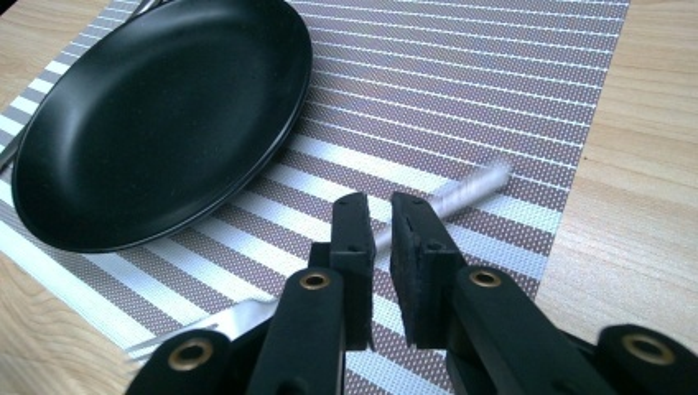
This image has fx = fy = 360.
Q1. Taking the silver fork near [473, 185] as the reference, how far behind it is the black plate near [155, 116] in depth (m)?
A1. Measured from the camera, the black plate near [155, 116] sits behind the silver fork near [473, 185] by 0.076 meters.

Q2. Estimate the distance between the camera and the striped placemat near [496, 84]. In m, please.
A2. From where the picture was taken, the striped placemat near [496, 84] is about 0.197 meters away.

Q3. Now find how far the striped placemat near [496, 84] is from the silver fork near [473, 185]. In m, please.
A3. As the crow flies, the silver fork near [473, 185] to the striped placemat near [496, 84] is 0.065 meters.

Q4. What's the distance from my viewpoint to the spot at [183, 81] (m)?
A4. The spot at [183, 81] sits 0.257 meters from the camera.

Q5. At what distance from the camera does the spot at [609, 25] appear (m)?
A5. The image puts the spot at [609, 25] at a depth of 0.196 meters.

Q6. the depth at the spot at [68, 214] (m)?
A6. The distance between the lens and the spot at [68, 214] is 0.212 meters.

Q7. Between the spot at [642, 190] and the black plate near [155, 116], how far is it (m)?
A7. The black plate near [155, 116] and the spot at [642, 190] are 0.284 meters apart.

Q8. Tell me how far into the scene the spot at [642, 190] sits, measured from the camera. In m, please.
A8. The spot at [642, 190] has a depth from the camera of 0.154 meters.

